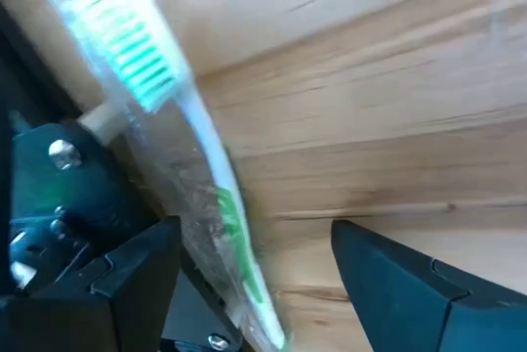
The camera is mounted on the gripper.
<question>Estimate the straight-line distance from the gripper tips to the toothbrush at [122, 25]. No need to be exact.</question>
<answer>About 0.07 meters.</answer>
